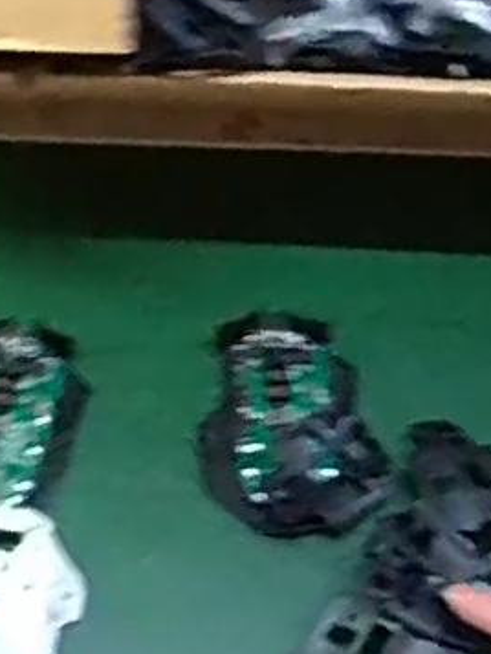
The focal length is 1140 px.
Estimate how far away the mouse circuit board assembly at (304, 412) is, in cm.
55.2
